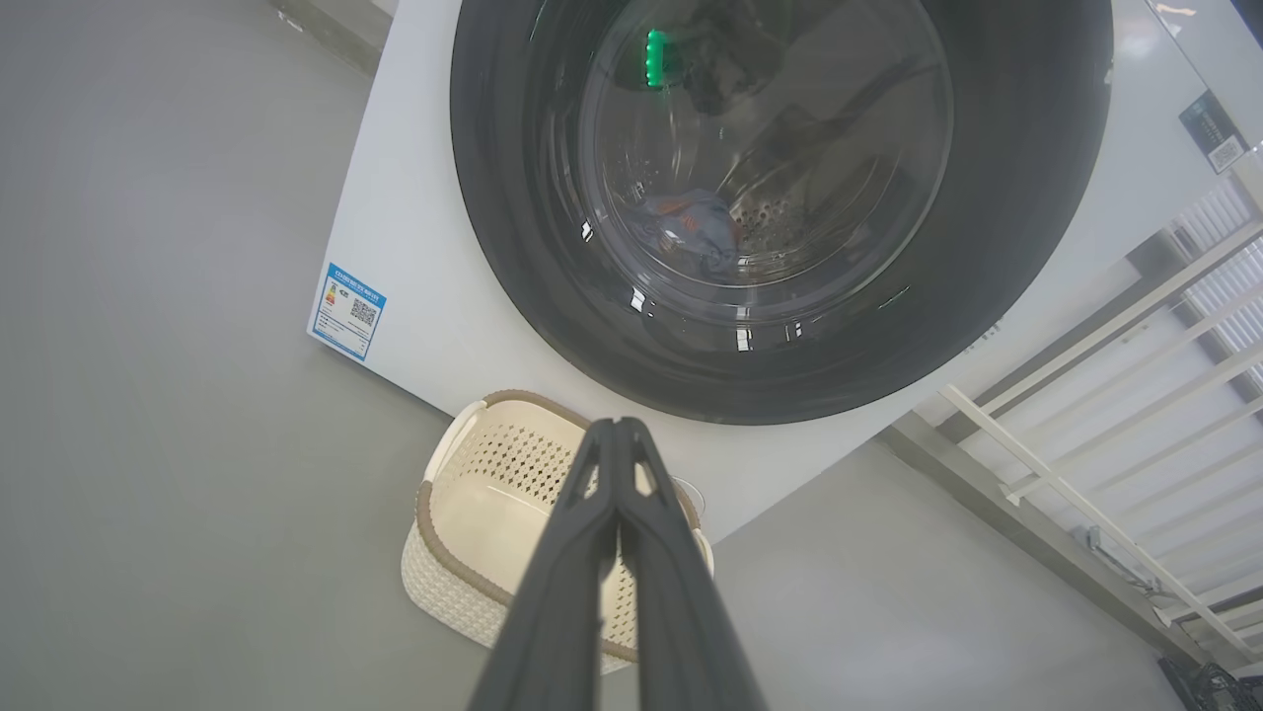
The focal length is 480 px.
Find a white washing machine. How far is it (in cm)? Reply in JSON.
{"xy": [580, 198], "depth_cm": 43.2}
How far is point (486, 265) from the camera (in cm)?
47.8
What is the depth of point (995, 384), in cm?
154.9
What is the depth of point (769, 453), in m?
0.57
